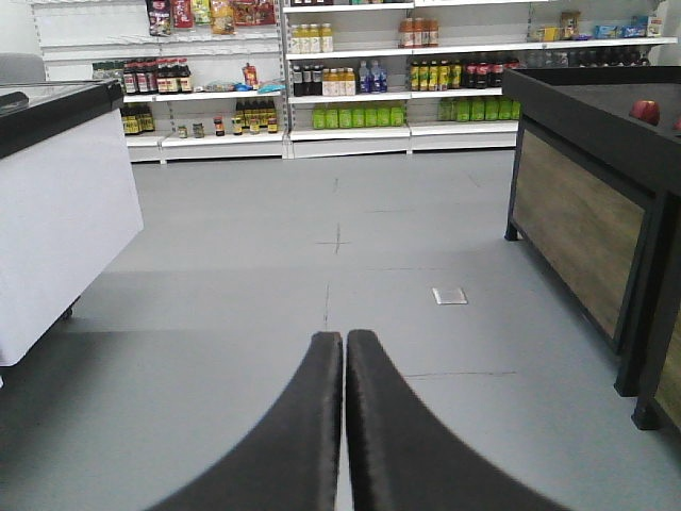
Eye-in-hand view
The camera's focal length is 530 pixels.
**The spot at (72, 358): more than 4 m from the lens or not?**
Nope

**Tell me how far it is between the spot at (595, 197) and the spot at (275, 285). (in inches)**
48.5 in

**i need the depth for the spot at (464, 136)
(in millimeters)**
3924 mm

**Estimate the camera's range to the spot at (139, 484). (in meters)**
1.286 m

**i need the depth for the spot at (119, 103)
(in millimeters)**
1722 mm

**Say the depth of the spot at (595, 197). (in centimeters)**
160.3 cm

